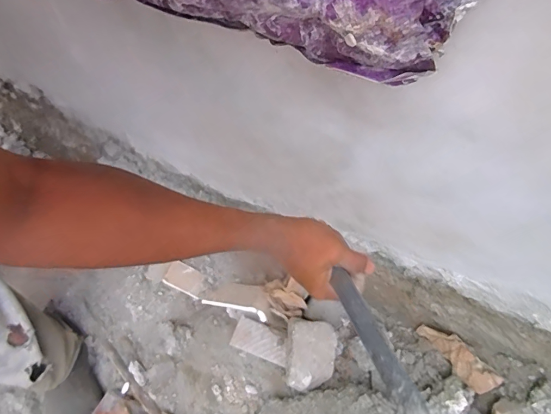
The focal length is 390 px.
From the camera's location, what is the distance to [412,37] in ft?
0.87

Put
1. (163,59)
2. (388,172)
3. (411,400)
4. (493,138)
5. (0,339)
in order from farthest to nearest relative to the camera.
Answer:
(0,339) > (163,59) > (388,172) > (493,138) > (411,400)

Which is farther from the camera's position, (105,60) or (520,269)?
(105,60)

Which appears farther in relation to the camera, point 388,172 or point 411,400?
point 388,172

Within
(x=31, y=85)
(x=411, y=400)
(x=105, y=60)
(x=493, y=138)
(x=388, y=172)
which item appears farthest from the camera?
(x=31, y=85)

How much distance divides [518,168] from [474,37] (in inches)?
5.18

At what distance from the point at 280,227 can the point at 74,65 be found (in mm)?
449

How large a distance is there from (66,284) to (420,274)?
713 mm

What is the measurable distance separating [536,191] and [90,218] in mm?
401

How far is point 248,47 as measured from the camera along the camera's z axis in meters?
0.41

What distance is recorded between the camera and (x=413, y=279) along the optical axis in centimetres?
64.1

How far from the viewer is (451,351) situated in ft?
2.16

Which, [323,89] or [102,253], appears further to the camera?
[323,89]

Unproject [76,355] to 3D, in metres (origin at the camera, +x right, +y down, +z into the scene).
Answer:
(-0.380, 0.284, 0.747)

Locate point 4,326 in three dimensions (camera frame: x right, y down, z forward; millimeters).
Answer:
(-459, 201, 661)

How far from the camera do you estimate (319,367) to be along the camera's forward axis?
0.67 meters

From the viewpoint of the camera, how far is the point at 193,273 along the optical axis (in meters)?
0.81

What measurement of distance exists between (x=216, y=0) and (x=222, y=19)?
0.03 m

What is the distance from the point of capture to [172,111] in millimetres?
577

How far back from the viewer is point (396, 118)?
392 mm

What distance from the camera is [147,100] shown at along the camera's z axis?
587 millimetres

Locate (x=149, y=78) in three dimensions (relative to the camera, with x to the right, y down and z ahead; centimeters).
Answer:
(-17.5, -17.8, 54.6)

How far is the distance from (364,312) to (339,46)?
0.23 meters
